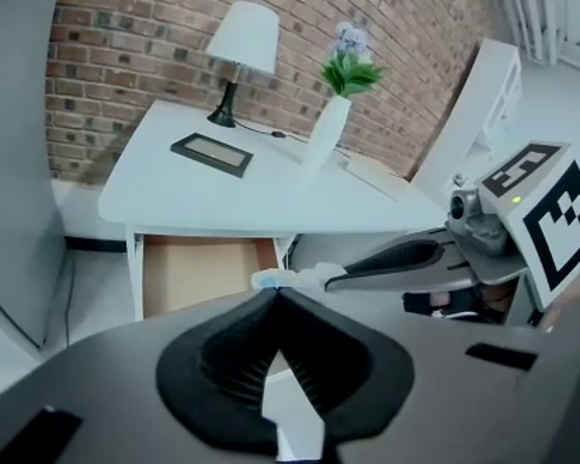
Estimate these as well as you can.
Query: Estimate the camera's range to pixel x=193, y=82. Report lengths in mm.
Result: It's about 577 mm away.
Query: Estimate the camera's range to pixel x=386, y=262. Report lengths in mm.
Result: It's about 186 mm away.
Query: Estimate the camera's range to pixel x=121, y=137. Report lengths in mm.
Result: It's about 591 mm away.
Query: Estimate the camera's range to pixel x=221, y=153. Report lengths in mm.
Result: It's about 406 mm away.
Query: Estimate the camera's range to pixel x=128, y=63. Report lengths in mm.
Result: It's about 434 mm away.
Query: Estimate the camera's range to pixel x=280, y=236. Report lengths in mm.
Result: It's about 480 mm away.
